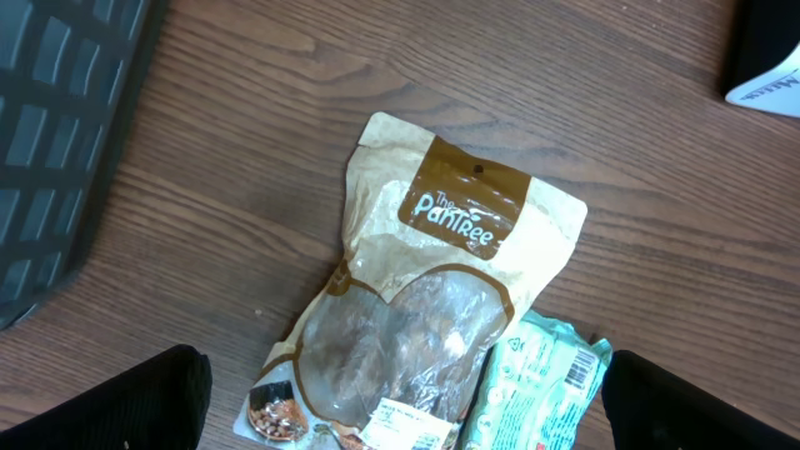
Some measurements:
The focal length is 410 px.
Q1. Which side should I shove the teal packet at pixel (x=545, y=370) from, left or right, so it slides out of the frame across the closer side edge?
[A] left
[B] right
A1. A

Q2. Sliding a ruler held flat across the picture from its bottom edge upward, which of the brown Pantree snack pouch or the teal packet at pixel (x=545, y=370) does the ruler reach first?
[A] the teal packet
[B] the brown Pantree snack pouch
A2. A

